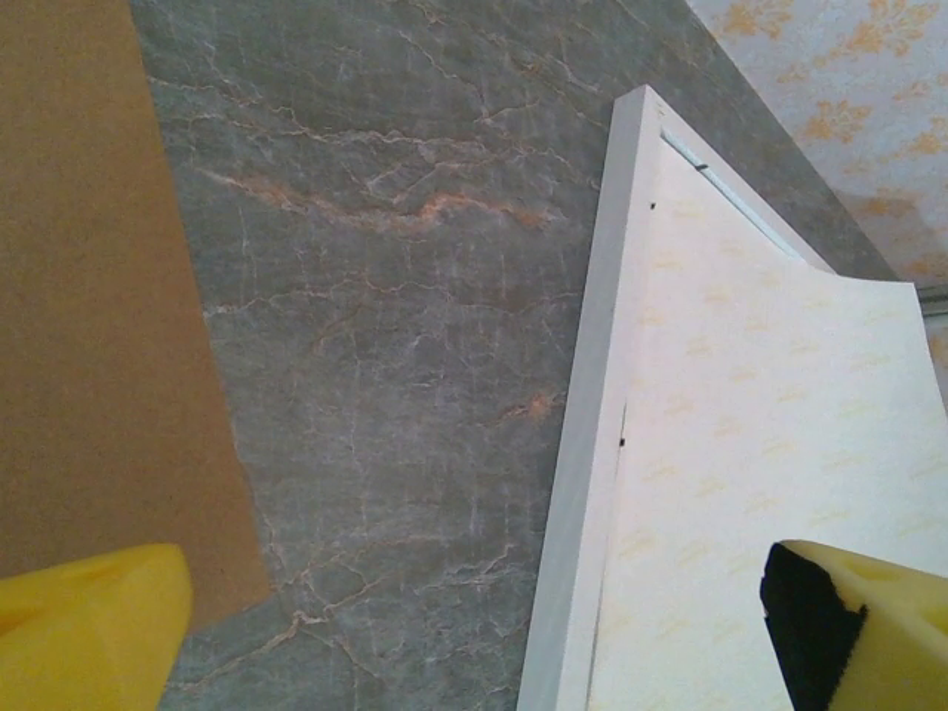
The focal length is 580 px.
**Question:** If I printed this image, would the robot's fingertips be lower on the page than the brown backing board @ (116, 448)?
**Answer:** yes

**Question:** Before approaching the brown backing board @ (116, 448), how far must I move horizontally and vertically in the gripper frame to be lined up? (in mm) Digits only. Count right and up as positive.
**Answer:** [-114, -34]

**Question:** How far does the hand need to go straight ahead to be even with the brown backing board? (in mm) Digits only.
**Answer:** 82

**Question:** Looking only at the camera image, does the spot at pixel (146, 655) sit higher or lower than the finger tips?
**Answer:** lower

